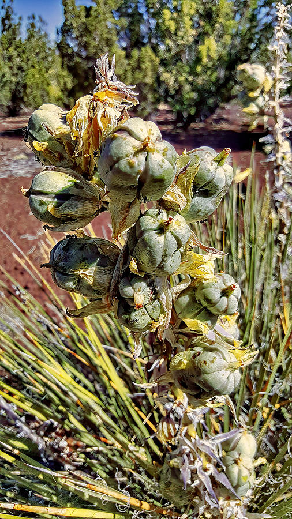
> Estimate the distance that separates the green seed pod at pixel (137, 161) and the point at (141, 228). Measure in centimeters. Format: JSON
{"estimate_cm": 4.2}
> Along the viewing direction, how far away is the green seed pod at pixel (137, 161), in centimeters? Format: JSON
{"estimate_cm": 27.1}
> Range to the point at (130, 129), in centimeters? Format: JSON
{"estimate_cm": 27.6}
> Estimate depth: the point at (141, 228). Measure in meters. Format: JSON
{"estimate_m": 0.298}
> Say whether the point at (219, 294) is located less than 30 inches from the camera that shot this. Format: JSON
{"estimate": true}
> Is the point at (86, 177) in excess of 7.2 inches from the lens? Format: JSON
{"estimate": true}
